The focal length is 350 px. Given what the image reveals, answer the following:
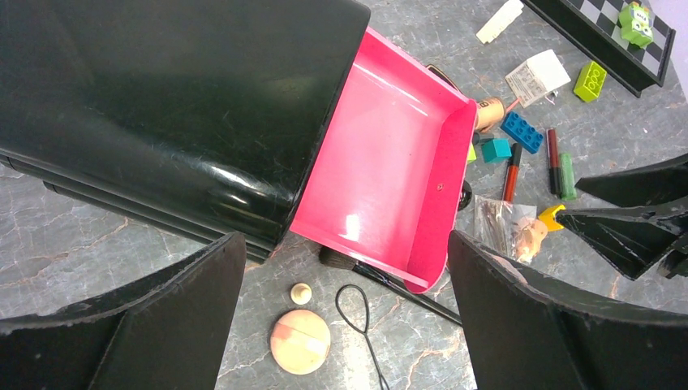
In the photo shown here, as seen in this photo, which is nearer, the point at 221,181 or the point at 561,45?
the point at 221,181

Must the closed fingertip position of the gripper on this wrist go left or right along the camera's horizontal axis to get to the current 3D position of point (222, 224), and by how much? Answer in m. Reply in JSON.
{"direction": "left", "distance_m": 0.072}

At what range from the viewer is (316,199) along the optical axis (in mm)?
264

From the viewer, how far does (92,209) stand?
0.33m

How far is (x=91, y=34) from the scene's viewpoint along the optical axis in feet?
0.61

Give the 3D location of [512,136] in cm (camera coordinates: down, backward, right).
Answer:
(-8.6, -50.4, 23.6)

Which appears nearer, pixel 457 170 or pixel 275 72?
pixel 275 72

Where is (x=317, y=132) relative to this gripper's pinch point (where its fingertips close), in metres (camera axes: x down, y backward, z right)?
(-0.057, -0.062, -0.017)

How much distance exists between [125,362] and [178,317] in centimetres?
2.2

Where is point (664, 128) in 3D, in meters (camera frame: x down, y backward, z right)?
(-0.121, -0.624, 0.568)

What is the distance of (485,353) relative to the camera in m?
0.11

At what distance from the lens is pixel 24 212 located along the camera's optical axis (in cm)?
31.0

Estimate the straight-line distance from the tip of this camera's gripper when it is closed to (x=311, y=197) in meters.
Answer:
0.12

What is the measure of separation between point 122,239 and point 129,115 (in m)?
0.19

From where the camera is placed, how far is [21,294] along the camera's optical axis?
29.5cm

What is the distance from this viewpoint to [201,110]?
0.20m

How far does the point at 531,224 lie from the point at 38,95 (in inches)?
18.45

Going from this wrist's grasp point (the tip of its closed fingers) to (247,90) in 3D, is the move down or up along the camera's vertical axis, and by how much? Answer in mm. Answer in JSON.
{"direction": "up", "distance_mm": 80}

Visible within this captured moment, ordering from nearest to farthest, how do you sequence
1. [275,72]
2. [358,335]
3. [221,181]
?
[221,181] < [275,72] < [358,335]

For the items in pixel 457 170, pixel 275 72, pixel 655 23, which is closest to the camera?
pixel 275 72

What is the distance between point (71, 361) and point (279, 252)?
1.030 feet

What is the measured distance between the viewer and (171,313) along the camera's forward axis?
0.285 ft

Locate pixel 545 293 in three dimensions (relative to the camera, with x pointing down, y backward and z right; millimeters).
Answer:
(23, -81, 46)

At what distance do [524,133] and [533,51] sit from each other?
16.7 cm

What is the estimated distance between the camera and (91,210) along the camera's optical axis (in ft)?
1.07

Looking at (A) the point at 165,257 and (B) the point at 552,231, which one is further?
(B) the point at 552,231

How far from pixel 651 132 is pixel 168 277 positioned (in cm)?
79.0
